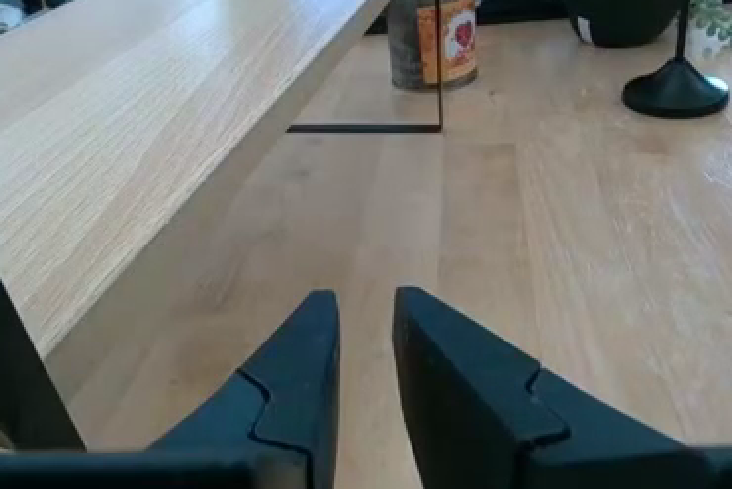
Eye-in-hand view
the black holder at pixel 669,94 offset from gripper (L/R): right 25.6 cm
